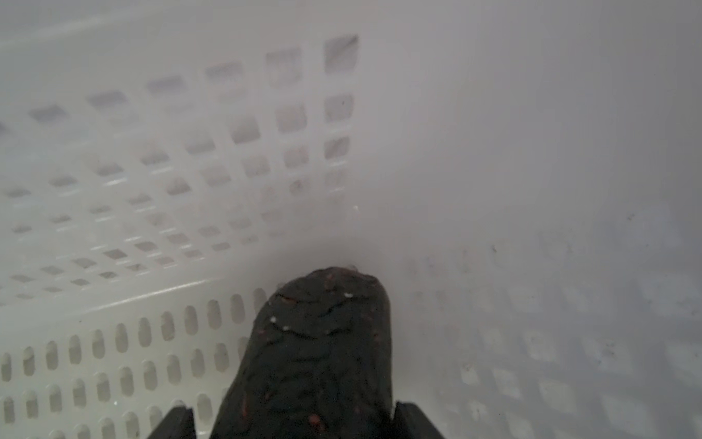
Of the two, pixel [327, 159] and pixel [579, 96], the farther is pixel [327, 159].
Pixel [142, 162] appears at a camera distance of 7.2 cm.
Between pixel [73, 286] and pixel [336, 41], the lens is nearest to pixel [336, 41].
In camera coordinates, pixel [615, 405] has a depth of 7.7 cm.
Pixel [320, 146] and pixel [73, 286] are 10.7 cm apart.
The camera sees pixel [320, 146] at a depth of 8.9 cm.
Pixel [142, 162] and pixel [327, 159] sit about 4.7 cm from each other.
